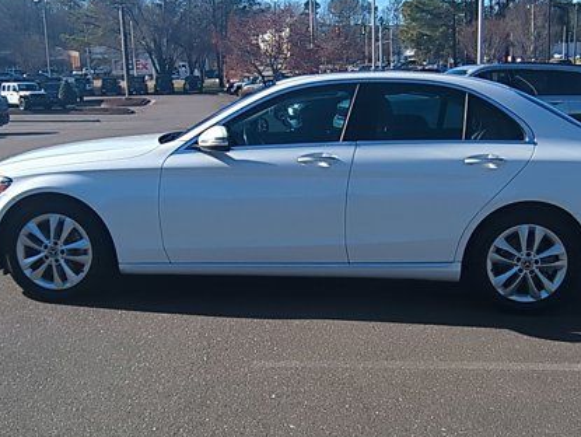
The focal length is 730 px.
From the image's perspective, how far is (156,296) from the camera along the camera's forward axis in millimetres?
5698

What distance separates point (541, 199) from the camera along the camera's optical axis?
493cm

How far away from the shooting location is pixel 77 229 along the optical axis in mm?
5373

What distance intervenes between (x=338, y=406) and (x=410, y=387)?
0.48 metres

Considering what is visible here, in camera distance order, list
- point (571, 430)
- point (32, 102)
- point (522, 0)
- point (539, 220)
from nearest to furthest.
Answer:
point (571, 430) < point (539, 220) < point (32, 102) < point (522, 0)

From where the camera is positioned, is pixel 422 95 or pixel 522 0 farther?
pixel 522 0

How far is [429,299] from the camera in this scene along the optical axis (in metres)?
5.57

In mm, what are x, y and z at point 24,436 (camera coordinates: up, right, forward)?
(-1043, -1274, 3570)

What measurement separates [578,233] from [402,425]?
7.21ft

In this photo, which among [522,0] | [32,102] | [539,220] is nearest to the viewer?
[539,220]

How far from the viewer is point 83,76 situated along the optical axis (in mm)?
79162

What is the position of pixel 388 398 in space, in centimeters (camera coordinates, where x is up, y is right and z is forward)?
(-96, 53, 392)

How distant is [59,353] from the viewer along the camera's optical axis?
4.58m

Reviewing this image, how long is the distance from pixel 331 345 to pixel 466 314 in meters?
1.14

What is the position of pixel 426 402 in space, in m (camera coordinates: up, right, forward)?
(-0.97, 0.72, 3.87)

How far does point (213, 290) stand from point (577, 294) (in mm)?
2874

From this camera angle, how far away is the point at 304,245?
5134 millimetres

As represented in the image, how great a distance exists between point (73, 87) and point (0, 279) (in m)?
46.7

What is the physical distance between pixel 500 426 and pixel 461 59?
240 ft

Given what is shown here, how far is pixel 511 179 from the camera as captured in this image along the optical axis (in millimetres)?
4941

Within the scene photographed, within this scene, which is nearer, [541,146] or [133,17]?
[541,146]

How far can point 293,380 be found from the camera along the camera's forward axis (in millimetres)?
4167

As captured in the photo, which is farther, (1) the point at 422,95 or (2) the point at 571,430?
(1) the point at 422,95
